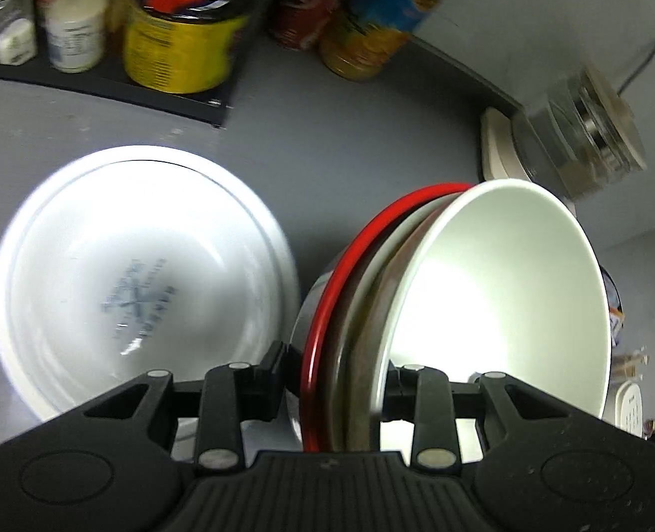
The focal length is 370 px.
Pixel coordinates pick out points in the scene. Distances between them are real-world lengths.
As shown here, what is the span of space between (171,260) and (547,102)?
43.6 cm

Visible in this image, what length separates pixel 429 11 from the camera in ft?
0.96

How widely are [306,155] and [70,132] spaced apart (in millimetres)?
211

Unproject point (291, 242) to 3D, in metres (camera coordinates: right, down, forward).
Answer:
(-0.029, -0.019, 0.296)

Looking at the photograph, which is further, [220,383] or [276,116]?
[276,116]

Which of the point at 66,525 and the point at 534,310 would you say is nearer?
the point at 66,525

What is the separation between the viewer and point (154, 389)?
0.266ft

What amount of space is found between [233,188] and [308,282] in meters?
0.09

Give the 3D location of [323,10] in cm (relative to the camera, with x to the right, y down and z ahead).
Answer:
(-0.4, -25.7, 31.3)

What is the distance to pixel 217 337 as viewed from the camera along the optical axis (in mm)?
239

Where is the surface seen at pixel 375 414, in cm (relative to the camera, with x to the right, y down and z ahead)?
(1.3, 4.0, 9.4)

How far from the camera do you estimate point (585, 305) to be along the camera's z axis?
0.498ft

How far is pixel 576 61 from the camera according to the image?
14.87 inches

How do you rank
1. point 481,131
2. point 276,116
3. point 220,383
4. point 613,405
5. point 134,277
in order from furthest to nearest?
point 613,405, point 481,131, point 276,116, point 134,277, point 220,383

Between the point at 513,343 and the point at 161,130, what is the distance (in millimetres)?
298

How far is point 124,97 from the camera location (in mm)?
255

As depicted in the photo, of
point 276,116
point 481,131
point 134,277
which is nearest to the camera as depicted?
point 134,277

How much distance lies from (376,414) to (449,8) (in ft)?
1.50

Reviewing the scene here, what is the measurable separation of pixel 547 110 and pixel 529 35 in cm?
11.4

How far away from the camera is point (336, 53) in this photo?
0.35 metres

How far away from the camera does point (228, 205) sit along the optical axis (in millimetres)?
248

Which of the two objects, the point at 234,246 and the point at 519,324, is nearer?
the point at 519,324

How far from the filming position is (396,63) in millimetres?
430
